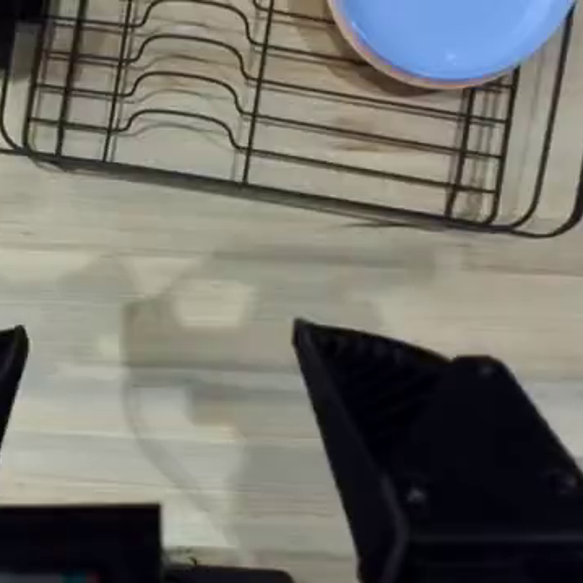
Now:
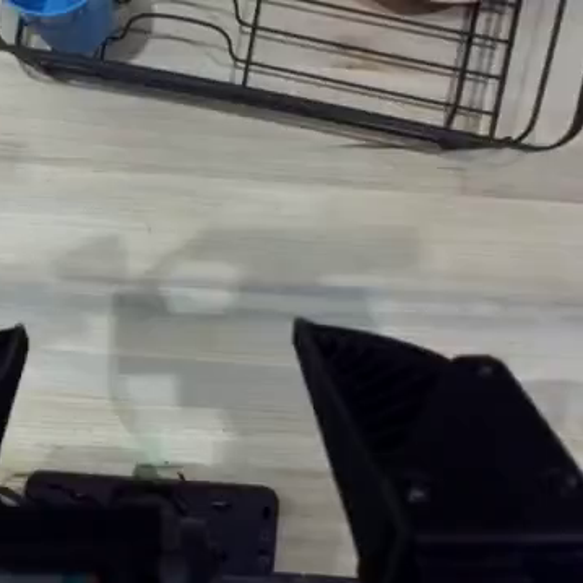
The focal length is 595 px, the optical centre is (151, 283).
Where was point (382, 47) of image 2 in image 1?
[381, 130]
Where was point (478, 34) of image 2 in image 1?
[475, 115]
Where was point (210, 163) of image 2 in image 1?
[215, 246]
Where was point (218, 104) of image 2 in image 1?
[222, 190]
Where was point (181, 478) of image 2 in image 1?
[194, 562]
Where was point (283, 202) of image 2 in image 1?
[289, 282]
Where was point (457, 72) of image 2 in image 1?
[457, 152]
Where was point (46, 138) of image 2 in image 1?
[53, 226]
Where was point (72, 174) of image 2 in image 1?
[79, 260]
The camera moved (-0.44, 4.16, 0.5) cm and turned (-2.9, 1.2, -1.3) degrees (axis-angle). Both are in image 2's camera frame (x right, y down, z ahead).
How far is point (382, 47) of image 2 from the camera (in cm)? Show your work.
Same point in image 1: (381, 130)
Lens distortion: small
With the camera's turn undone = (381, 130) rotated by (2.9, -1.2, 1.3) degrees = (374, 104)
Disparity in y = 104 - 47 = 57 px
Pixels from centre = 104 - 283 = -179 px
Depth = (focal length * move down - pixels from centre * move ahead) / disparity = (595 * 4.16 - (-179) * 0.5) / 57 = (2475.2 - (-89.5)) / 57 = 2564.7 / 57 = 45.0 cm
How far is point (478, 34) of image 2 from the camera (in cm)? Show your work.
Same point in image 1: (475, 115)
Lens distortion: small
With the camera's turn undone = (475, 115) rotated by (2.9, -1.2, 1.3) degrees = (468, 91)
Disparity in y = 91 - 34 = 57 px
Pixels from centre = 91 - 283 = -192 px
Depth = (focal length * move down - pixels from centre * move ahead) / disparity = (595 * 4.16 - (-192) * 0.5) / 57 = (2475.2 - (-96)) / 57 = 2571.2 / 57 = 45.1 cm
